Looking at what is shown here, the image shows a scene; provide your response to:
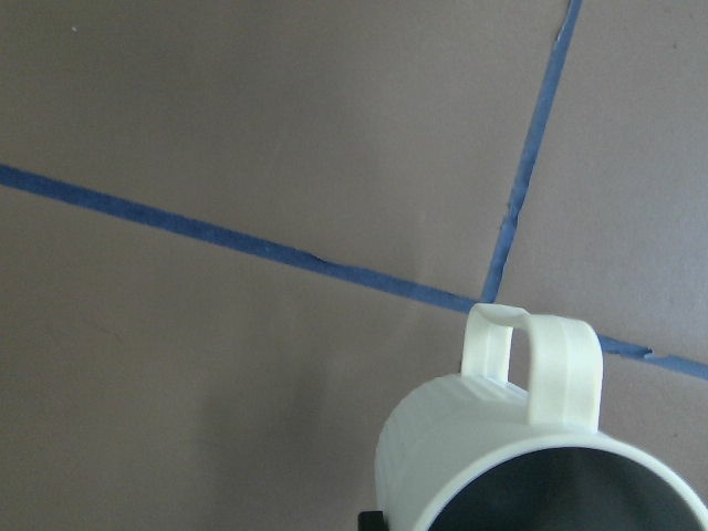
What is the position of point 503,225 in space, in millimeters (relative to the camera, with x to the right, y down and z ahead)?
(90, -26, 309)

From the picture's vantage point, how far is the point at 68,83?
0.257 meters

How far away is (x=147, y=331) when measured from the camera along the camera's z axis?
0.917ft

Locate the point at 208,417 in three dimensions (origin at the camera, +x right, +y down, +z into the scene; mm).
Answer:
(-82, 84, 291)

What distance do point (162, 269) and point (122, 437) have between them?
0.316 feet

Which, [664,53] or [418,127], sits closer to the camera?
[418,127]

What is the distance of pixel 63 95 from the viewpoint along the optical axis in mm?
258

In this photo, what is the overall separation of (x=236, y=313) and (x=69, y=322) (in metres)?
0.086

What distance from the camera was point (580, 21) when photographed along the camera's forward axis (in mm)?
302

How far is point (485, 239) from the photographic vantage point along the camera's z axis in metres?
0.308

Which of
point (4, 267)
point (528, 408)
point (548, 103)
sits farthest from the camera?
point (548, 103)

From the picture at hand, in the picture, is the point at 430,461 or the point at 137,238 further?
the point at 137,238

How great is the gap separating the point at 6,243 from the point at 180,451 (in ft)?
0.472

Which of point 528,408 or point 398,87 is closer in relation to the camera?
point 528,408

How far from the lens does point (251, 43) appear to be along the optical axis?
0.271 metres

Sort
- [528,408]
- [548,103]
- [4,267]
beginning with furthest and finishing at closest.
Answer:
[548,103]
[4,267]
[528,408]

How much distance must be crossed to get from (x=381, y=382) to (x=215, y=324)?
0.336 ft

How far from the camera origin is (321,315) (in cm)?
29.6

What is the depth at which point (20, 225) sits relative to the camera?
26.2cm

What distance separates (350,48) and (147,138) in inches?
4.65

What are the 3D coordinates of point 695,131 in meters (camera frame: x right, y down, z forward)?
(0.216, -0.087, 0.325)

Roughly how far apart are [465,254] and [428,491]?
0.182 meters

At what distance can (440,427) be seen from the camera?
0.178 meters
